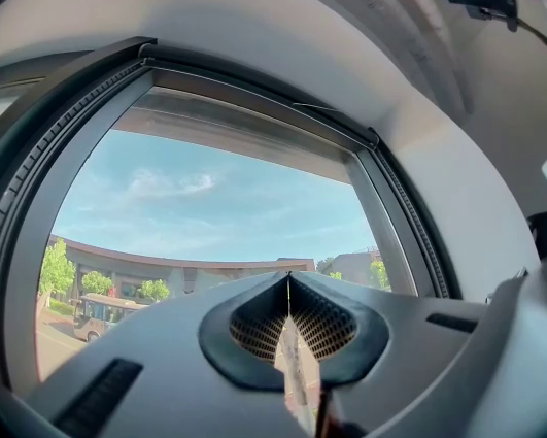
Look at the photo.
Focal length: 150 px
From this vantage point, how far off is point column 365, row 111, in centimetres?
47.0

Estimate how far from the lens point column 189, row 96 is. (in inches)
12.5

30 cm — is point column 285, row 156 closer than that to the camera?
No.

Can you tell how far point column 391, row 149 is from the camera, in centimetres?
47.5

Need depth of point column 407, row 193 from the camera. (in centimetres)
40.5

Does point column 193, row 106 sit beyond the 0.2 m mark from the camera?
Yes.

